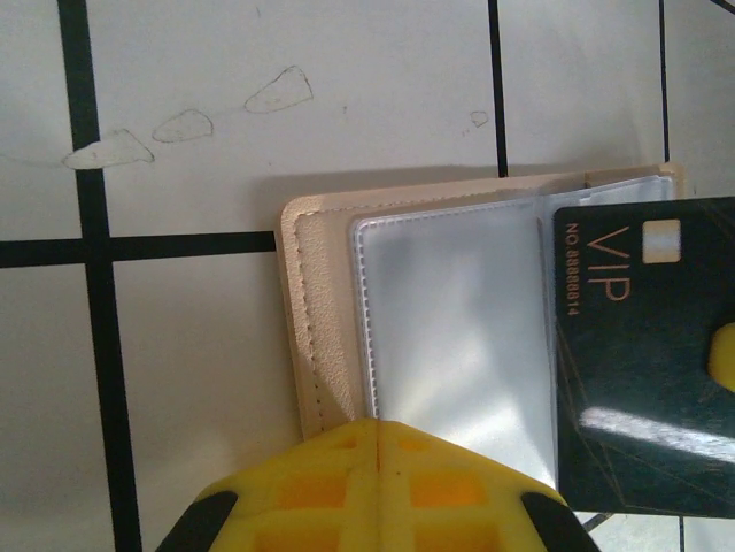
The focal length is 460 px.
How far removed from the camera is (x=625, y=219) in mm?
118

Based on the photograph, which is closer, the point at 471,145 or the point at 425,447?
the point at 425,447

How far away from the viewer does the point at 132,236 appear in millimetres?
76

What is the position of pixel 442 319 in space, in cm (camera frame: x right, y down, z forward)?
(1.8, 0.9, 10.6)

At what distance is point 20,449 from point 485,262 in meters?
0.10

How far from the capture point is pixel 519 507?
60 millimetres

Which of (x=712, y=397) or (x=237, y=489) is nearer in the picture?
(x=237, y=489)

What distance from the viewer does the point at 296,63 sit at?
92mm

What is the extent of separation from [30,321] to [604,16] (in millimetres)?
186

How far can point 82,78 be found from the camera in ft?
0.23

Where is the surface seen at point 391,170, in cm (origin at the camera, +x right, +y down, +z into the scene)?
(0.6, -2.5, 10.5)

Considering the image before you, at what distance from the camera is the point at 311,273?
89 mm

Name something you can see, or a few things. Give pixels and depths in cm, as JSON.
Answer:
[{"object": "dark VIP credit card", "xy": [643, 346], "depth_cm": 12.0}]

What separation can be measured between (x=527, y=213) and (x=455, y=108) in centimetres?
3.3

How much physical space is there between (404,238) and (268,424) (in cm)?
4.8

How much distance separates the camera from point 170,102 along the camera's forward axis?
79mm

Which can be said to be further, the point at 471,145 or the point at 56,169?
the point at 471,145

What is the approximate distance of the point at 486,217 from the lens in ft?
0.37
